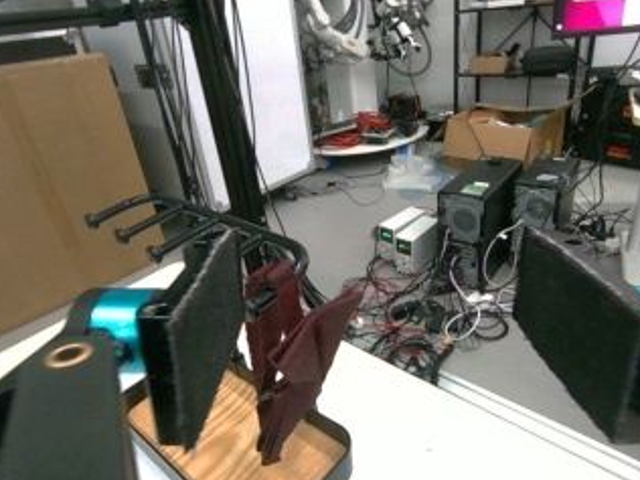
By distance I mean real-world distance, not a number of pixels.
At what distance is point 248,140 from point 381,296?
733 mm

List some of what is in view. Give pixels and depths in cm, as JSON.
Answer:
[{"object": "dark red cloth", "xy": [296, 353], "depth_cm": 19.9}, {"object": "wooden floor", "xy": [331, 454], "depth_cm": 32.6}]

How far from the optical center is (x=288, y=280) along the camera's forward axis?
8.66 inches

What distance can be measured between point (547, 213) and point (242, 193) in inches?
40.46

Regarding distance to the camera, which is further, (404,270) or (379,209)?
(379,209)

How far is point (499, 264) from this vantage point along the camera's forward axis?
160.3 centimetres

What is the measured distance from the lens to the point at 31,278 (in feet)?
5.767

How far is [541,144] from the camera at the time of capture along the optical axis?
2279 millimetres

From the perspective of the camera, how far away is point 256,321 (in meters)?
0.218

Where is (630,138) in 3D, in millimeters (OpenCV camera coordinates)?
(1645, -536, 2259)

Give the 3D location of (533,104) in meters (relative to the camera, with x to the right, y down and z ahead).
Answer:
(1.410, -0.895, 2.846)

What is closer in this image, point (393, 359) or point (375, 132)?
point (393, 359)

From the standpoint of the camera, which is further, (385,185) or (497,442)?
(385,185)

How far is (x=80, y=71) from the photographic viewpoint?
167.4 centimetres

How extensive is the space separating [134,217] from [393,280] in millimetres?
1179

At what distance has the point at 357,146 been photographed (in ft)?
9.230

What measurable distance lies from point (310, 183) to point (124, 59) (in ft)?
3.906

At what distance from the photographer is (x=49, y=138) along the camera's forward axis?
1.664 metres
